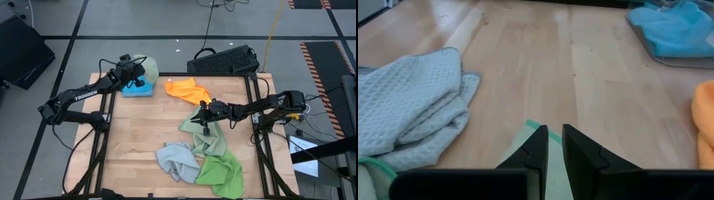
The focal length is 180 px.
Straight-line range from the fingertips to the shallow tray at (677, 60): 33.9 cm.
